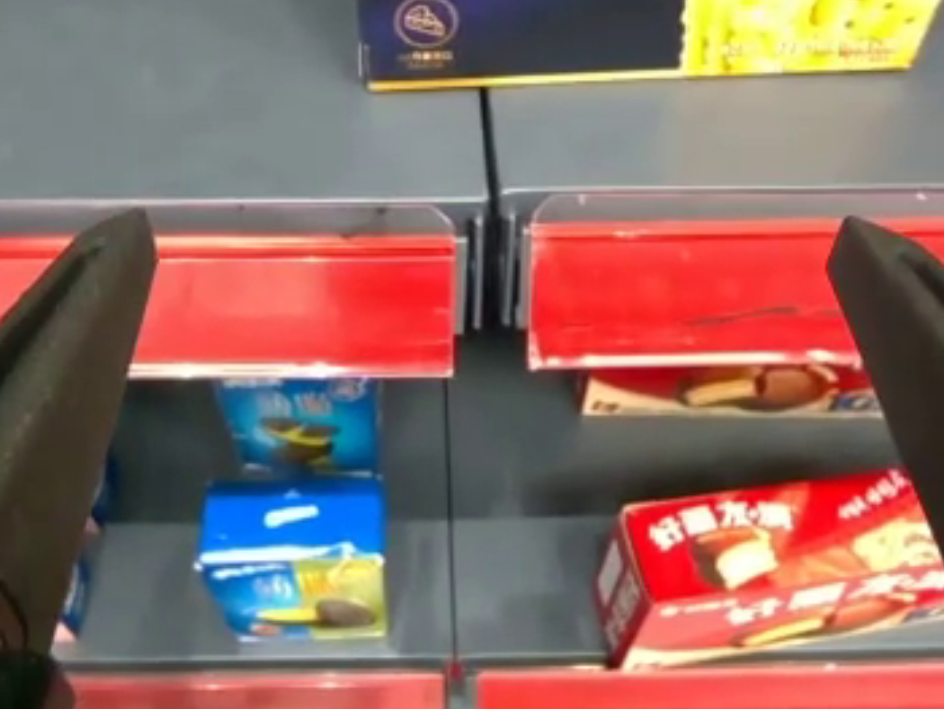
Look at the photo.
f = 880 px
Laying a cloth over one half of the frame, right or left, which half leaves the red strip seen at column 273, row 305 covered? Left.
Which side, right or left, should the arm veer to avoid clipping the red strip seen at column 273, row 305? Right.
